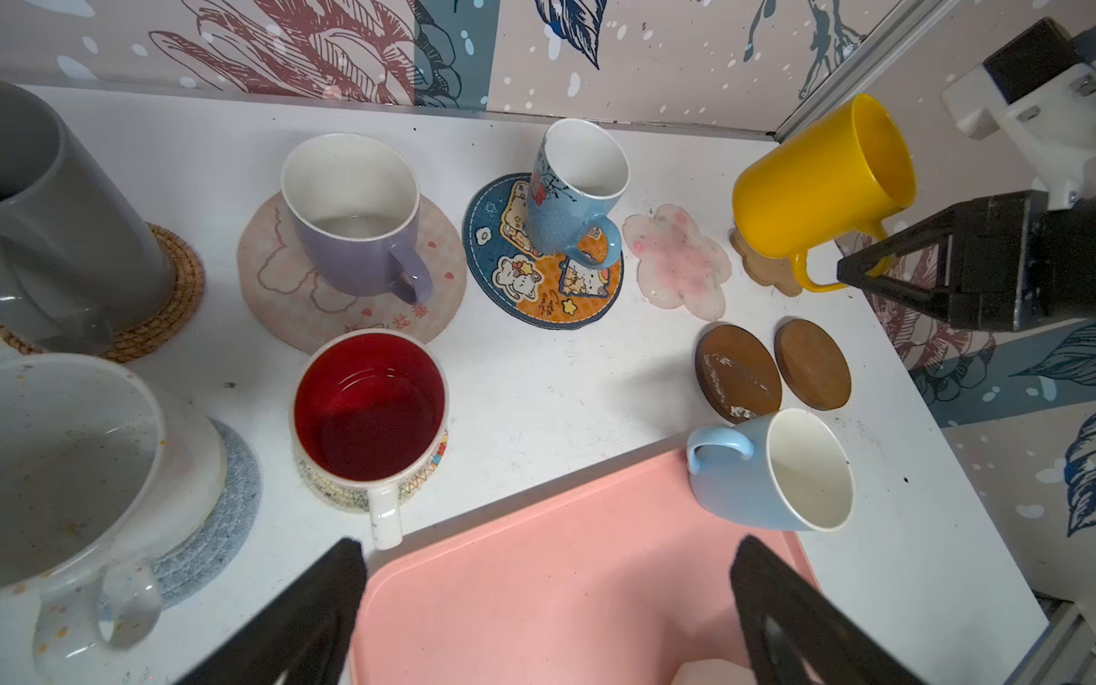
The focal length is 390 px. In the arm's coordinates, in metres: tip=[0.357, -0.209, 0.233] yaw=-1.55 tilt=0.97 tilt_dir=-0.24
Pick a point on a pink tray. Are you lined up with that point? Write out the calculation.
Pink tray: at (564, 628)
Going straight down, the gripper lands at: (444, 543)
Offset right in the image ≈ 0.094 m
Offset up in the image ≈ -0.054 m
Image right, in the arm's axes = (cos(yaw), sin(yaw)) = (cos(-1.55), sin(-1.55)) = (0.021, -1.000)
Image up, in the arm's axes = (-sin(yaw), cos(yaw)) = (1.000, 0.021)
Move = offset right × image right + offset up × image up = 0.094 × (0.021, -1.000) + (-0.054) × (1.000, 0.021) = (-0.052, -0.095) m
Target = tip + move = (0.357, -0.209) + (-0.052, -0.095) = (0.305, -0.304) m
Distance to move = √((-0.052)² + (-0.095)²) = 0.108 m
Lined up (within 0.02 m)? 0.108 ≥ 0.02, so no
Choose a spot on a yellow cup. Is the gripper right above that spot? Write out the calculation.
Yellow cup: at (818, 177)
Going straight down, the gripper lands at: (444, 543)
Offset right in the image ≈ 0.205 m
Offset up in the image ≈ 0.207 m
Image right, in the arm's axes = (cos(yaw), sin(yaw)) = (cos(-1.55), sin(-1.55)) = (0.021, -1.000)
Image up, in the arm's axes = (-sin(yaw), cos(yaw)) = (1.000, 0.021)
Move = offset right × image right + offset up × image up = 0.205 × (0.021, -1.000) + 0.207 × (1.000, 0.021) = (0.211, -0.201) m
Target = tip + move = (0.357, -0.209) + (0.211, -0.201) = (0.568, -0.410) m
Distance to move = √(0.211² + (-0.201)²) = 0.291 m
Lined up (within 0.02 m)? 0.291 ≥ 0.02, so no
